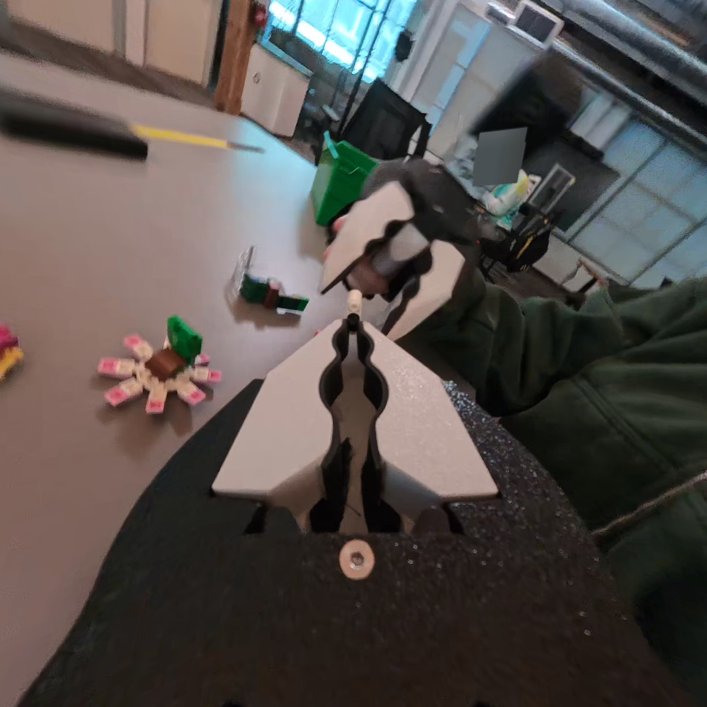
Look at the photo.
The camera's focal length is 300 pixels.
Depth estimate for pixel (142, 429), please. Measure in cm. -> It's roughly 16.3 centimeters from the lens.
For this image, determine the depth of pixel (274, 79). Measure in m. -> I'd estimate 3.607 meters.
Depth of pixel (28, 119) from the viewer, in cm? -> 28.3 centimeters from the camera.
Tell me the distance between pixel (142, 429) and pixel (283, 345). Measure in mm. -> roughly 122 millimeters
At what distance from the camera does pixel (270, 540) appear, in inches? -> I'd estimate 2.0 inches.
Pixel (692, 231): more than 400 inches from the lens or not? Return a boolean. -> False
